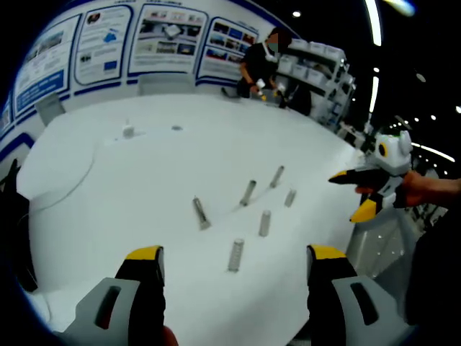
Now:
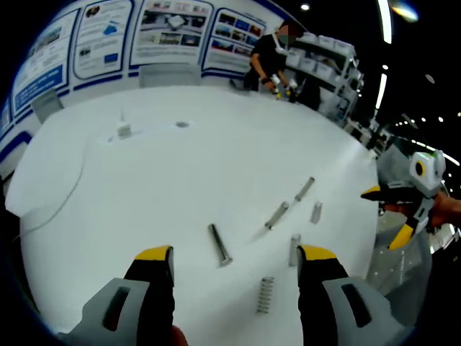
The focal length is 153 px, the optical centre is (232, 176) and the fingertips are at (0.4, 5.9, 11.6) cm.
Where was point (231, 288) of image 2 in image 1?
[208, 247]
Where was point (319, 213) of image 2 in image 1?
[292, 198]
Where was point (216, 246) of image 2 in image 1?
[199, 215]
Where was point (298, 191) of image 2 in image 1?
[272, 178]
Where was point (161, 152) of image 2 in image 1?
[160, 149]
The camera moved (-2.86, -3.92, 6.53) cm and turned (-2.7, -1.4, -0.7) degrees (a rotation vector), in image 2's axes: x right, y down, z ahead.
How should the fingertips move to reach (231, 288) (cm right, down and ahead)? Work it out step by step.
Match in image 1: (208, 247)
Lens distortion: too large to triangulate
Estimated depth ≈ 15.1 cm
Right of the camera ≈ -0.2 cm
Down from the camera ≈ 13.7 cm
Offset = (right, down, depth) - fingertips = (-0.2, 13.7, 15.1) - (0.4, 5.9, 11.6) = (-0.6, 7.8, 3.5) cm
Is that point where the fingertips would close? no
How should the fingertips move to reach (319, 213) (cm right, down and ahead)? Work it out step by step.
Match in image 1: (292, 198)
Lens distortion: too large to triangulate
Estimated depth ≈ 26.7 cm
Right of the camera ≈ 17.4 cm
Down from the camera ≈ 7.5 cm
Offset = (right, down, depth) - fingertips = (17.4, 7.5, 26.7) - (0.4, 5.9, 11.6) = (17.0, 1.6, 15.1) cm
Is that point where the fingertips would close? no
